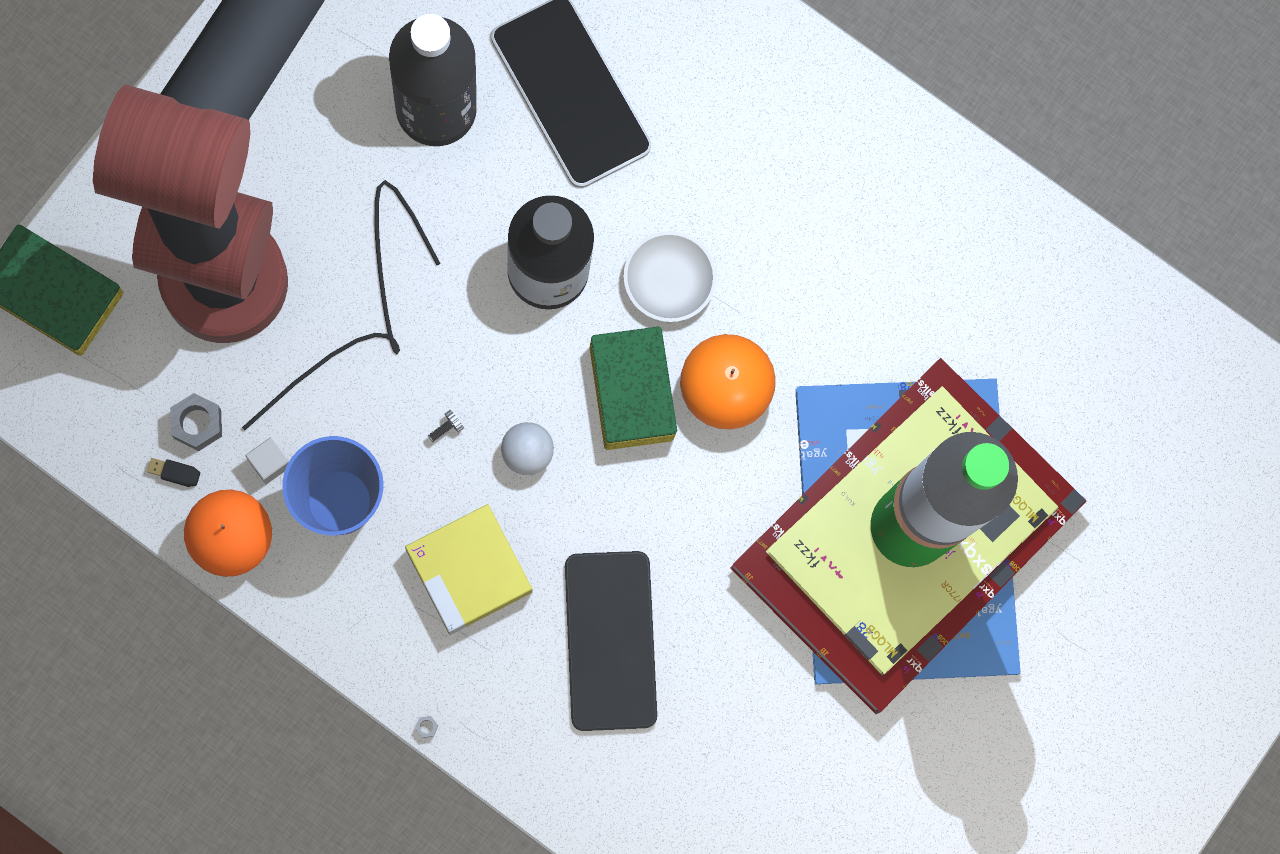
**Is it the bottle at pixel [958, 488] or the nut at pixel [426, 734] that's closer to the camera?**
The bottle is nearer the lens.

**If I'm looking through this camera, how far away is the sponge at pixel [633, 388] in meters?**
Maybe 1.92 m.

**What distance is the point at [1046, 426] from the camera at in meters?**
Around 1.97 m.

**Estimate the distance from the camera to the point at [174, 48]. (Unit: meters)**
Looks like 1.99 m.

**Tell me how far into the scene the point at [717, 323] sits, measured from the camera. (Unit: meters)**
Roughly 1.97 m.

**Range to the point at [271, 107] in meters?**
Somewhere near 1.98 m.

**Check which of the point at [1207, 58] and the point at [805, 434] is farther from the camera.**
That's the point at [1207, 58].

